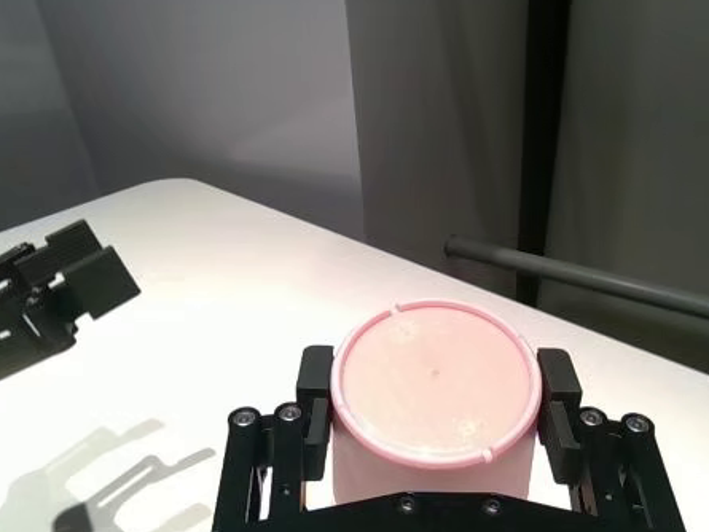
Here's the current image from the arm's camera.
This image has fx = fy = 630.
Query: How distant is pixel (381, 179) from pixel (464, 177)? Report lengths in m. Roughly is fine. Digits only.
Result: 0.18
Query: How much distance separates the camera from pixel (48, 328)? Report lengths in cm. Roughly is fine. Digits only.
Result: 20
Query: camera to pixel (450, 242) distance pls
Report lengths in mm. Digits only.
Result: 766
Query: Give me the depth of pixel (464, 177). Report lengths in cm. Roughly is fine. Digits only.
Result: 77
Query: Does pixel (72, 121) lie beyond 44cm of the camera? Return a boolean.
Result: True
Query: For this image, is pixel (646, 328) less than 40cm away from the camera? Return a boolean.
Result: False
